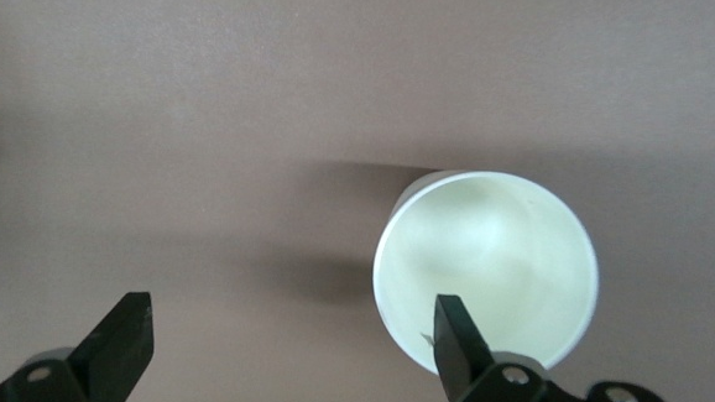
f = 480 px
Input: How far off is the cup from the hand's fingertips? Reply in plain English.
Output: It measures 5.0 inches.
